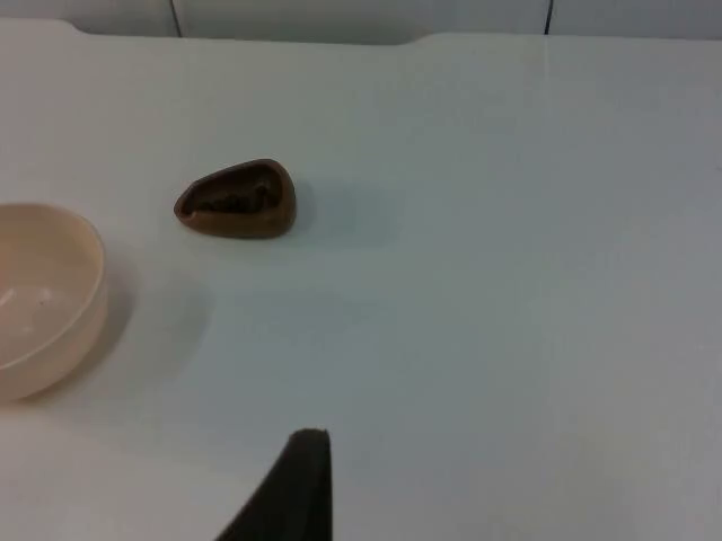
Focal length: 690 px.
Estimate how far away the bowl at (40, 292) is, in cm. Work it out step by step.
Actual size ≈ 12.3 cm
Opposite edges: (54, 206), (54, 383)
Apparent size = 383 − 206 = 177 px
Depth = focal length × actual size / apparent size = 690 × 12.3 / 177 = 47.9 cm
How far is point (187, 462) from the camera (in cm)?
41.9
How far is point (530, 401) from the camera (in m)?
0.436
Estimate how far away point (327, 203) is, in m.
0.563
